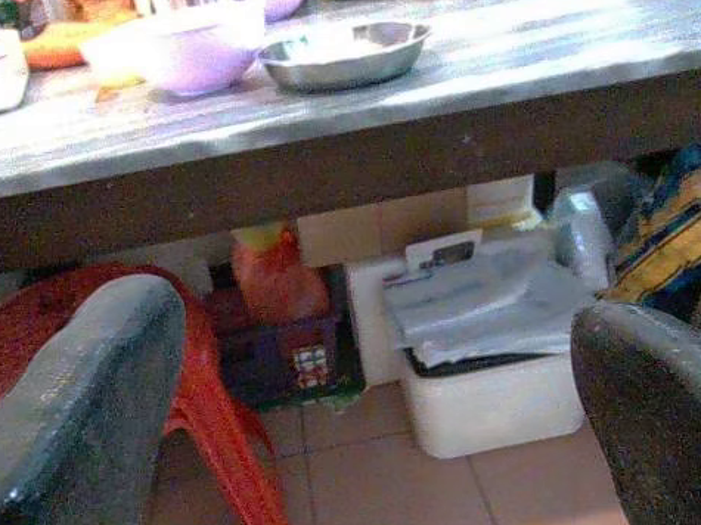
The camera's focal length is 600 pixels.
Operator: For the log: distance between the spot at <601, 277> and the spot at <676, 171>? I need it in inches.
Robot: 8.1 inches
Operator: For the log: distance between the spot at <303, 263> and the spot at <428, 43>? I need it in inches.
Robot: 21.4 inches
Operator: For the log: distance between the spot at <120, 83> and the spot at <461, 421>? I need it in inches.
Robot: 28.2 inches
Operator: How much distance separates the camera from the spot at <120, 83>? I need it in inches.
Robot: 24.7 inches
